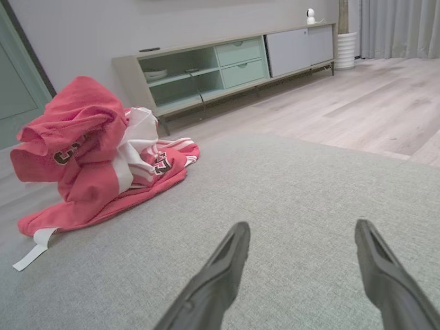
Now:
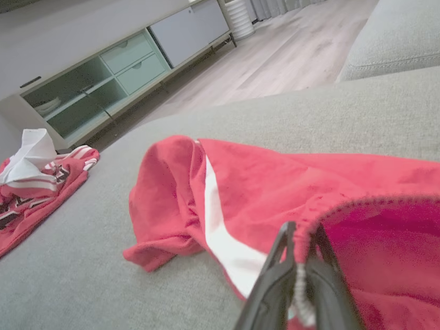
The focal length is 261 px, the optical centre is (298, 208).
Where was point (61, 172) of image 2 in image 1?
[163, 163]
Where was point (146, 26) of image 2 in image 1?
[264, 34]
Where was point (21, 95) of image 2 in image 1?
[138, 58]
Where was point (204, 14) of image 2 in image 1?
[316, 38]
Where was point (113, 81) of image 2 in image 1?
[217, 72]
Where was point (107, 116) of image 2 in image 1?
[201, 100]
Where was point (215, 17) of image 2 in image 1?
[324, 43]
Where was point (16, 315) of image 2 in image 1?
[73, 325]
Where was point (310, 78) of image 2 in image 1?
[400, 130]
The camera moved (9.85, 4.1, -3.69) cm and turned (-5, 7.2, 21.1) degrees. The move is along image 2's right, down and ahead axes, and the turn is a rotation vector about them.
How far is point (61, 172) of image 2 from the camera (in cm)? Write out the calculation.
Match in image 1: (163, 163)
Lens distortion: too large to triangulate
Depth ~ 36.2 cm
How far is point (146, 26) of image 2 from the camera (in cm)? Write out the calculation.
Match in image 1: (264, 34)
Lens distortion: too large to triangulate
Depth ~ 185.4 cm
